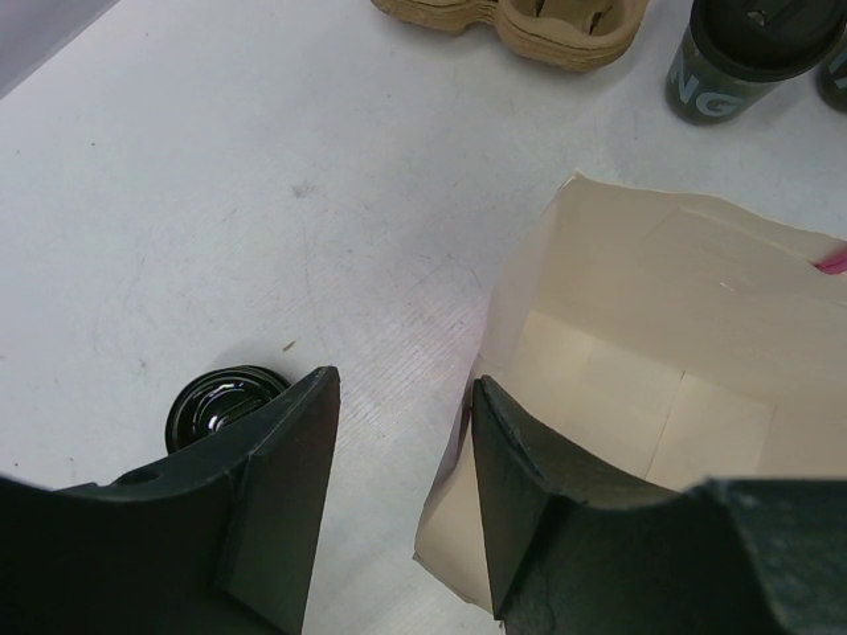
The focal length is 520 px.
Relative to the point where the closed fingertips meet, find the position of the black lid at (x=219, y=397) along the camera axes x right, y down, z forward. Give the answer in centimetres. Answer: (-13.9, 3.6, 22.2)
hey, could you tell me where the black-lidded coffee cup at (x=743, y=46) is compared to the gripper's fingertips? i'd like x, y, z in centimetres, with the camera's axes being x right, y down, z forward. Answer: (19.9, -18.4, 16.0)
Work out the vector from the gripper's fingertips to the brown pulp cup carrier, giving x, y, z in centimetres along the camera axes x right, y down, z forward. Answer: (11.8, -22.0, 21.5)
